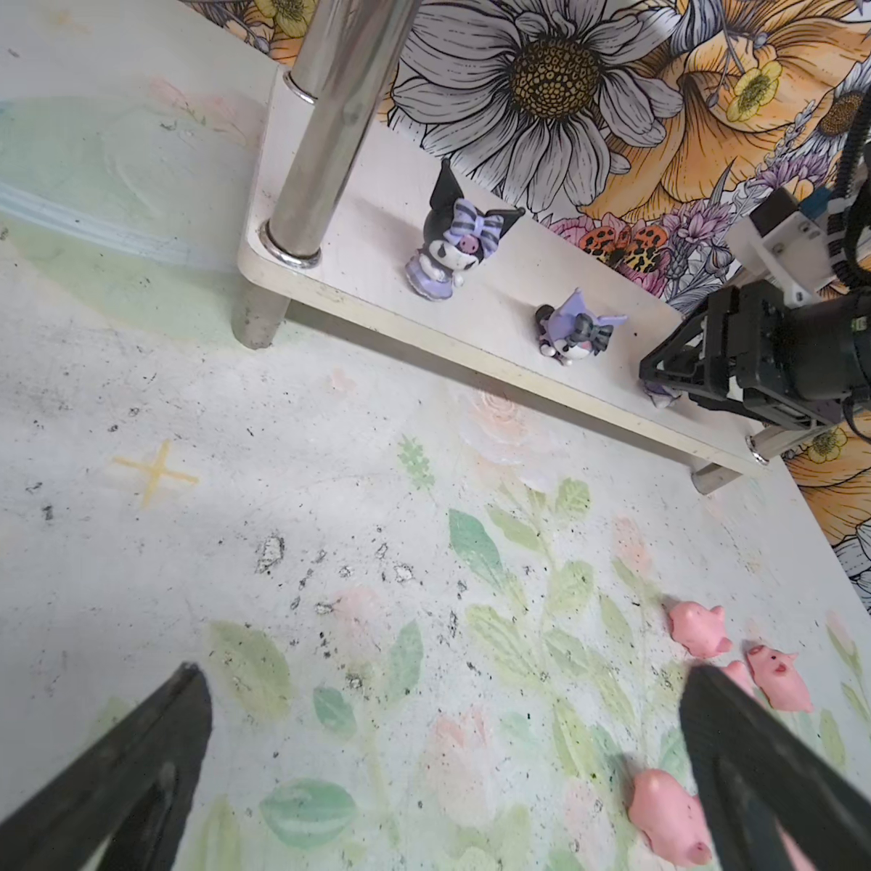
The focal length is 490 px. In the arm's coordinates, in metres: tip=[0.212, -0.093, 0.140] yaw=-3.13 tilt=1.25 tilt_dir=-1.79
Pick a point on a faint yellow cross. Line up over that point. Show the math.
Faint yellow cross: at (156, 469)
Spot straight below the gripper: (245, 785)
Error right in the image ≈ -0.067 m
Error up in the image ≈ 0.104 m
Image right, in the arm's axes = (cos(yaw), sin(yaw)) = (cos(-3.13), sin(-3.13)) = (-1.000, -0.012)
Image up, in the arm's axes = (-sin(yaw), cos(yaw)) = (0.012, -1.000)
Move = error right · image right + error up · image up = -0.067 · (-1.000, -0.012) + 0.104 · (0.012, -1.000) = (0.068, -0.103) m
Target = tip + move = (0.212, -0.093) + (0.068, -0.103) = (0.280, -0.196) m
Distance to move = √(0.068² + (-0.103)²) = 0.123 m
Lined up already (within 0.02 m)? 0.123 ≥ 0.02, so no
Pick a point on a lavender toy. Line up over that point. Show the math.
Lavender toy: at (465, 231)
Spot straight below the gripper: (245, 785)
Error right in the image ≈ 0.021 m
Error up in the image ≈ 0.203 m
Image right, in the arm's axes = (cos(yaw), sin(yaw)) = (cos(-3.13), sin(-3.13)) = (-1.000, -0.012)
Image up, in the arm's axes = (-sin(yaw), cos(yaw)) = (0.012, -1.000)
Move = error right · image right + error up · image up = 0.021 · (-1.000, -0.012) + 0.203 · (0.012, -1.000) = (-0.019, -0.203) m
Target = tip + move = (0.212, -0.093) + (-0.019, -0.203) = (0.193, -0.296) m
Distance to move = √((-0.019)² + (-0.203)²) = 0.204 m
Lined up already (within 0.02 m)? 0.204 ≥ 0.02, so no
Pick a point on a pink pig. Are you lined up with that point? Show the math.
Pink pig: at (775, 673)
Spot straight below the gripper: (245, 785)
Error right in the image ≈ 0.381 m
Error up in the image ≈ 0.083 m
Image right, in the arm's axes = (cos(yaw), sin(yaw)) = (cos(-3.13), sin(-3.13)) = (-1.000, -0.012)
Image up, in the arm's axes = (-sin(yaw), cos(yaw)) = (0.012, -1.000)
Move = error right · image right + error up · image up = 0.381 · (-1.000, -0.012) + 0.083 · (0.012, -1.000) = (-0.380, -0.088) m
Target = tip + move = (0.212, -0.093) + (-0.380, -0.088) = (-0.168, -0.181) m
Distance to move = √((-0.380)² + (-0.088)²) = 0.390 m
Lined up (within 0.02 m)? 0.390 ≥ 0.02, so no
